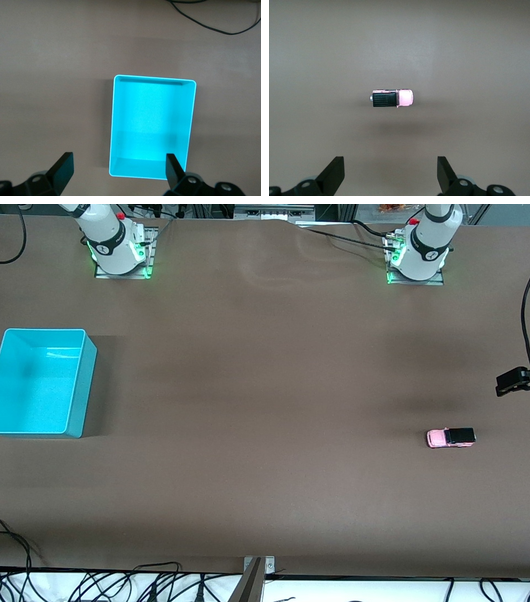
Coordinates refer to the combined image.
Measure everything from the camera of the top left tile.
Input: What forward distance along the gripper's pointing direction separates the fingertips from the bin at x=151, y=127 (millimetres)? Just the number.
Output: 405
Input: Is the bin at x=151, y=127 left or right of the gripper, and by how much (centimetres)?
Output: 8.9 to the right
